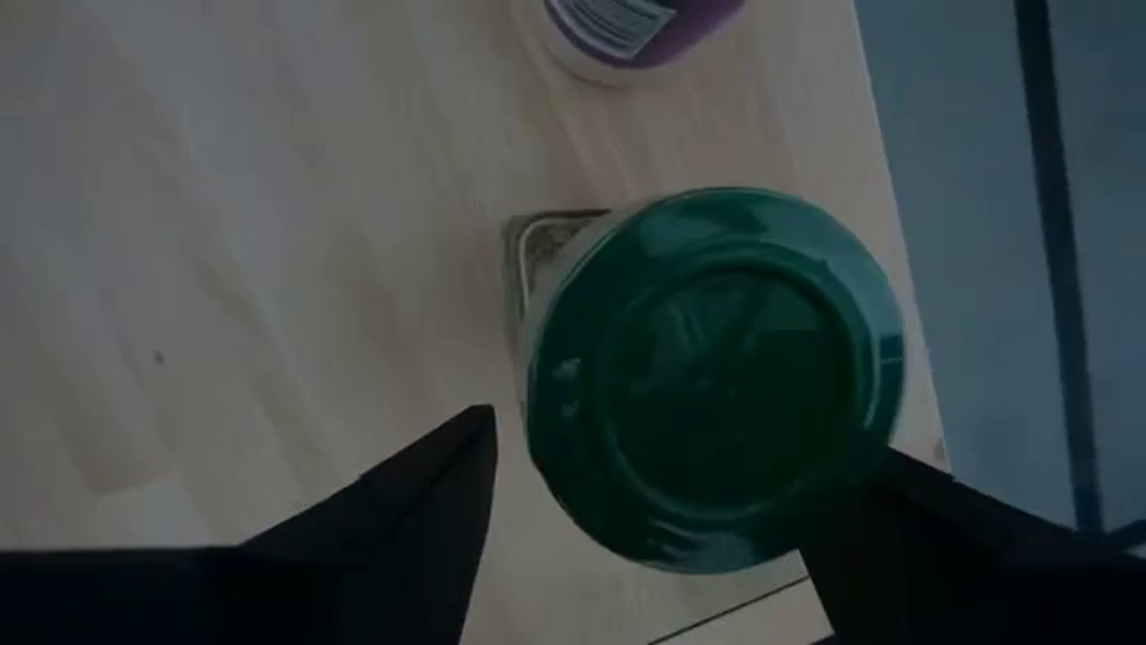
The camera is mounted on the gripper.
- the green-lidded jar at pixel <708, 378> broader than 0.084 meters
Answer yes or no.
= no
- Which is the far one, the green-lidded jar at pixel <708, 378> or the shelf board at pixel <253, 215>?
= shelf board
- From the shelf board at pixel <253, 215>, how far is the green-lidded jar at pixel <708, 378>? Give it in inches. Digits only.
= 5.2
